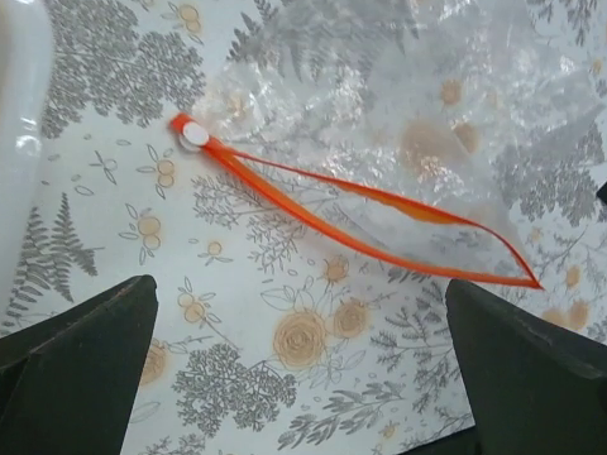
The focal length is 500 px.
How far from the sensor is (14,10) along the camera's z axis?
0.563ft

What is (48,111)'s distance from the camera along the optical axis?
0.891 feet

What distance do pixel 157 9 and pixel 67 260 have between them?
0.514ft

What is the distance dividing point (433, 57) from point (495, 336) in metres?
0.32

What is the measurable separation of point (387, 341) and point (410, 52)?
221 mm

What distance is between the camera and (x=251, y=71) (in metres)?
0.32

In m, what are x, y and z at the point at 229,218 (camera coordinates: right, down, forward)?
(-0.047, -0.006, 0.319)

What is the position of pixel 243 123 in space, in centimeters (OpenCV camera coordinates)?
(-3.9, -6.7, 32.1)

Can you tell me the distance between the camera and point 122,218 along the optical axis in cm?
29.0

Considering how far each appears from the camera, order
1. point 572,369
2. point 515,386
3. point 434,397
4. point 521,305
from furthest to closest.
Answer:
point 521,305 → point 434,397 → point 515,386 → point 572,369

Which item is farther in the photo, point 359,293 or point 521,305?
point 521,305

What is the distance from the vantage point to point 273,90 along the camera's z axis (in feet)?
1.08

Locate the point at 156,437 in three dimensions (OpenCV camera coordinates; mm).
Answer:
(-90, 129, 302)

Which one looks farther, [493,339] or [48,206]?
[48,206]

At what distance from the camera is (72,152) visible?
0.910ft

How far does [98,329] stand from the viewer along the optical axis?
0.11m

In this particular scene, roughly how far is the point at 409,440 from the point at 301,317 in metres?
0.14

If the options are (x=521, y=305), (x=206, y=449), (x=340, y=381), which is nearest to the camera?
(x=206, y=449)

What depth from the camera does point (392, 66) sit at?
0.37 m

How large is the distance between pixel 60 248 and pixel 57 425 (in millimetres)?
206

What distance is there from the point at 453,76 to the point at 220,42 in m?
0.19

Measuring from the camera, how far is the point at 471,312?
13.0cm

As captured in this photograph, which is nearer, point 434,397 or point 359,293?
point 359,293
